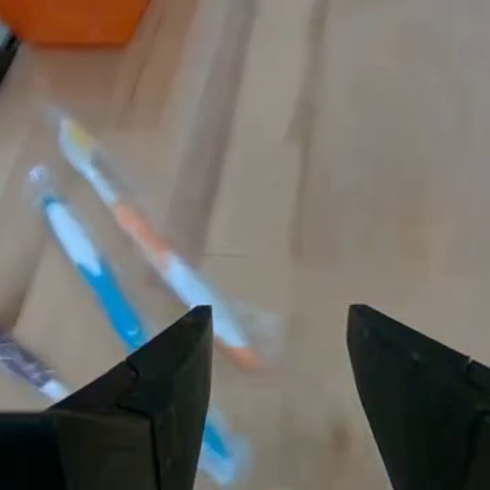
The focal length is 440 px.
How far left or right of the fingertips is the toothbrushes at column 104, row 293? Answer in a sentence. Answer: The off-center distance of the toothbrushes at column 104, row 293 from the gripper centerline is 77 millimeters to the left.
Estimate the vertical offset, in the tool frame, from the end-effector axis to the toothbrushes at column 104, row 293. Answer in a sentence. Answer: The up/down move of the end effector in its own frame that lines it up with the toothbrushes at column 104, row 293 is 44 millimeters down.
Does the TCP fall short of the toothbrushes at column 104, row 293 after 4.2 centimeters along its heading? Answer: Yes.
